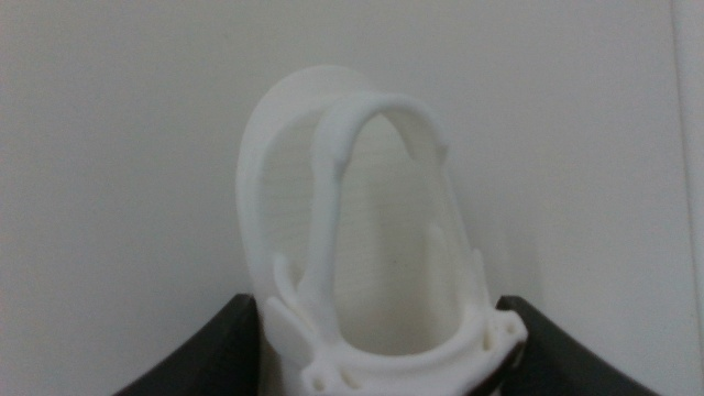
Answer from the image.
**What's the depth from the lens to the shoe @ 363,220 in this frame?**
137mm

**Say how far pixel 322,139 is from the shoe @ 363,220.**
25mm

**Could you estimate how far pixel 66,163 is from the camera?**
113mm

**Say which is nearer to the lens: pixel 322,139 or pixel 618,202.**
Pixel 322,139

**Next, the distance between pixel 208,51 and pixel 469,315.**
96mm

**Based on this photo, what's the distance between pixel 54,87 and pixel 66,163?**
17mm

